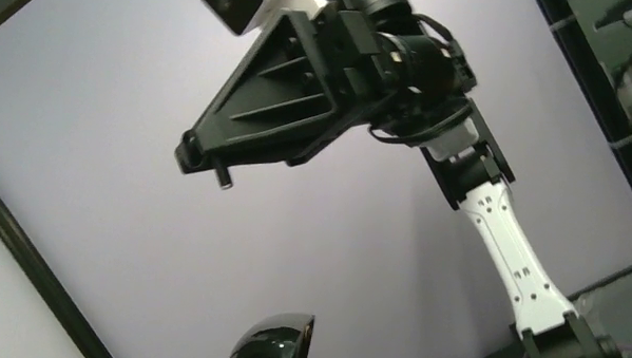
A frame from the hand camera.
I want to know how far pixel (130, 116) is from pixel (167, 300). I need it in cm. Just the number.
34.6
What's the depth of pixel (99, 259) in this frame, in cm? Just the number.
89.2
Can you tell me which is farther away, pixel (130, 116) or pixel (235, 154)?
pixel (130, 116)
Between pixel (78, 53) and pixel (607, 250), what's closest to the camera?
pixel (607, 250)
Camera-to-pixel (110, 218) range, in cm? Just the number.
87.7
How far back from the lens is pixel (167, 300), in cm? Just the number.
88.0
